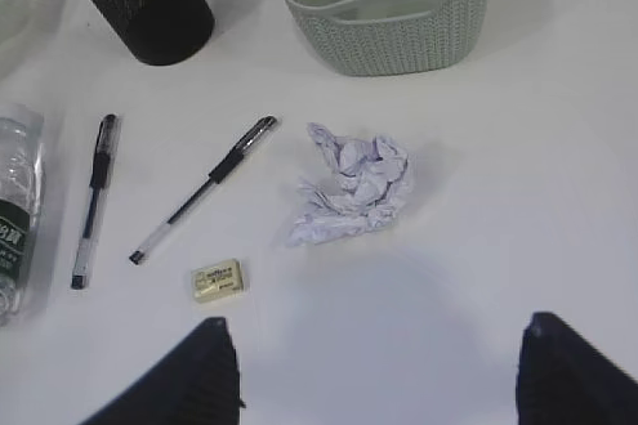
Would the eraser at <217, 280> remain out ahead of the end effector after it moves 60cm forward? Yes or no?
no

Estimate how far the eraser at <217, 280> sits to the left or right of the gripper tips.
Just about 4.0in left.

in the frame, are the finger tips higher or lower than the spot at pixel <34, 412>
The finger tips are higher in the frame.

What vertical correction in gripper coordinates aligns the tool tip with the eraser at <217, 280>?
Move 6.1in down.

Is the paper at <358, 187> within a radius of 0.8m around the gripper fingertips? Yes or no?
yes

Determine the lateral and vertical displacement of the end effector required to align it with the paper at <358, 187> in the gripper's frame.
Move the gripper 0.2in left and 3.8in down.

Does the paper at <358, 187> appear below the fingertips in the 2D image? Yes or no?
No.

